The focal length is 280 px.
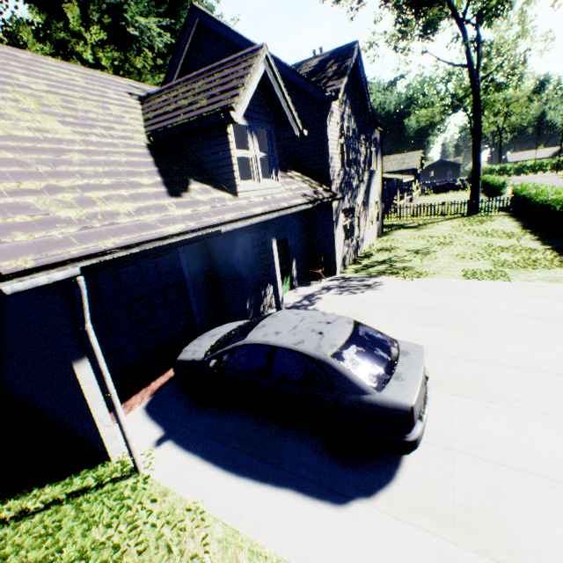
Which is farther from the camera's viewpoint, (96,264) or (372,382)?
(372,382)

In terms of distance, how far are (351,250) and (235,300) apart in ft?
24.7

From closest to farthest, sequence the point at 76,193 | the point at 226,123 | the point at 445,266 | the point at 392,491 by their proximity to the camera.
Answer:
the point at 392,491 → the point at 76,193 → the point at 226,123 → the point at 445,266

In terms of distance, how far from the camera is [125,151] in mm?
5730

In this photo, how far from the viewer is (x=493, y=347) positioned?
630 centimetres

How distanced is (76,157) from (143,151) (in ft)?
5.09

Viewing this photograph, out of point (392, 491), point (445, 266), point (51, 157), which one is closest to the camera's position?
point (392, 491)

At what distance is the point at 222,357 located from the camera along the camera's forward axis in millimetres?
5055

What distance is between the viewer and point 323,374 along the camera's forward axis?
409 centimetres

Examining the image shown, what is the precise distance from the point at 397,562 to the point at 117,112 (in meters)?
9.77

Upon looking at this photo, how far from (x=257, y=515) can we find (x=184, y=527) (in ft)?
3.02

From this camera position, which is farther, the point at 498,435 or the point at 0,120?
the point at 0,120

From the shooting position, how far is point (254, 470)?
4.20m

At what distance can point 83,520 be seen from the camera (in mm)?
3781

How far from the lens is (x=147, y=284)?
7293mm

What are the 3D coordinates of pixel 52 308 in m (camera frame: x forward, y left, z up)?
(3.82, 3.11, -0.36)

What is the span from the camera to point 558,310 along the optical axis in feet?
24.5

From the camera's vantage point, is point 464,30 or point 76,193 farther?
point 464,30

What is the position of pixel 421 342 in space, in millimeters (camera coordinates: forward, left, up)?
(6805, -3392, -1478)

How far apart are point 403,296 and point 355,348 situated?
5.95 m

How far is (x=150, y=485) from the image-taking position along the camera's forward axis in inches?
165

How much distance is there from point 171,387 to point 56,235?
163 inches

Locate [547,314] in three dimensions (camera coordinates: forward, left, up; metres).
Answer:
(7.31, -6.91, -0.86)
